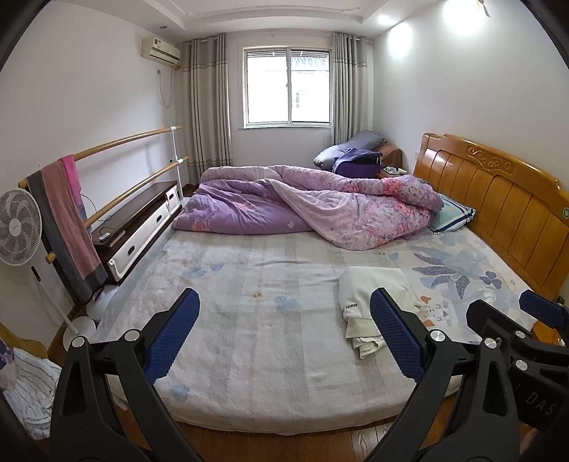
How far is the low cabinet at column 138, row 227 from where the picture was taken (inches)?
About 64.0 inches
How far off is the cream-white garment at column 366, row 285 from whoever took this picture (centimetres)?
About 68.6 centimetres
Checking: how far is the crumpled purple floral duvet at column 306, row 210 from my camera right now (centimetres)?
About 113.8 centimetres
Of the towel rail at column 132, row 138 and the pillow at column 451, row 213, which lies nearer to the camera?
The pillow
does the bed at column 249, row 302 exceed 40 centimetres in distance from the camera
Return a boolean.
True
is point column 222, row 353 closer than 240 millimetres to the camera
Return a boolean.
False
